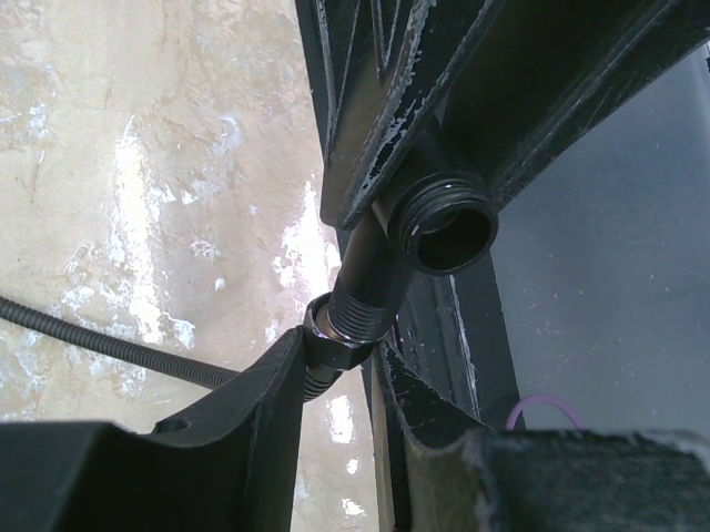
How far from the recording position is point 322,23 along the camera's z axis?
98 millimetres

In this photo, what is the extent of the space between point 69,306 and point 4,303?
3.9 cm

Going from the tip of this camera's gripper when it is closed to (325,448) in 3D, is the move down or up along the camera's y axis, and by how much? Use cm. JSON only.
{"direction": "down", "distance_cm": 12.8}

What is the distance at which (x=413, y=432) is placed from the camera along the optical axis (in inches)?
2.71

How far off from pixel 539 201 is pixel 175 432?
0.46m

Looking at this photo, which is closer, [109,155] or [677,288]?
[109,155]

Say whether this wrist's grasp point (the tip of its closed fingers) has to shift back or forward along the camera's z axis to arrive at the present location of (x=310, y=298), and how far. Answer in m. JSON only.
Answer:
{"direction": "forward", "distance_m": 0.234}

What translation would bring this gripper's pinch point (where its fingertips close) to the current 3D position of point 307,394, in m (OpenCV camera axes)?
(-0.011, 0.020, 0.005)

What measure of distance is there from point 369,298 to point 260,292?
26.8 centimetres

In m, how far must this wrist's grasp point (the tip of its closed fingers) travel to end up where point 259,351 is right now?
0.23

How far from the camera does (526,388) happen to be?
42.2 cm

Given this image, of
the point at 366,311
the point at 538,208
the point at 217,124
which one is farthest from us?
the point at 538,208

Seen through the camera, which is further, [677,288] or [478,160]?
[677,288]

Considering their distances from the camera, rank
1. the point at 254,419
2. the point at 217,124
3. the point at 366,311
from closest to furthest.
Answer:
the point at 254,419, the point at 366,311, the point at 217,124

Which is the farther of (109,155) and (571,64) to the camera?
(109,155)

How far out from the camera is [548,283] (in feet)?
1.47

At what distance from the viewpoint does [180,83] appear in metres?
0.38

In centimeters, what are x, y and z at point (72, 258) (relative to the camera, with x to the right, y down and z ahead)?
(-22.4, -0.8, 33.2)

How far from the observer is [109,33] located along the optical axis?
36.5 cm

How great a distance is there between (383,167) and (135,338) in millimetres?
318

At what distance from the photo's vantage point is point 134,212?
13.78 inches

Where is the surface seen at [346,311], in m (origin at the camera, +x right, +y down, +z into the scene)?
(-0.004, 0.012, 0.123)

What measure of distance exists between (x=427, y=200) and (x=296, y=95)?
365mm

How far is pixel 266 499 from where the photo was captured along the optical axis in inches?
3.21

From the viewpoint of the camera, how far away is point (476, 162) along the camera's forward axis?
98 mm

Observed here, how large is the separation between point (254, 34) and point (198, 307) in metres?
0.26

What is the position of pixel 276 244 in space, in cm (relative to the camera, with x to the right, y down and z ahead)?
(-7.5, -2.2, 38.1)
